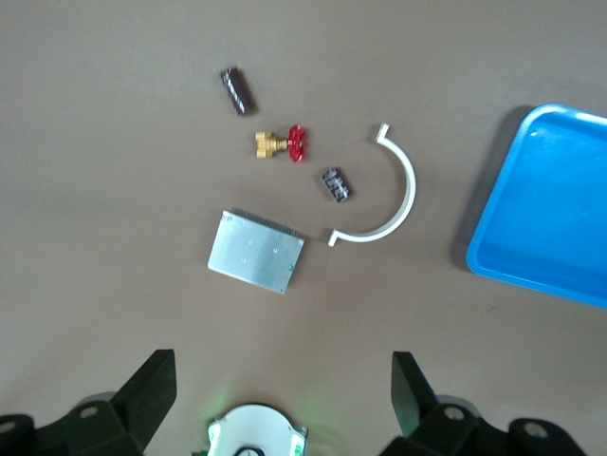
Q1. Can the camera see the electrolytic capacitor right now? Return a boolean.
A1. true

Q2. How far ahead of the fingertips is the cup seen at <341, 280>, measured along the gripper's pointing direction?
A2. not in the image

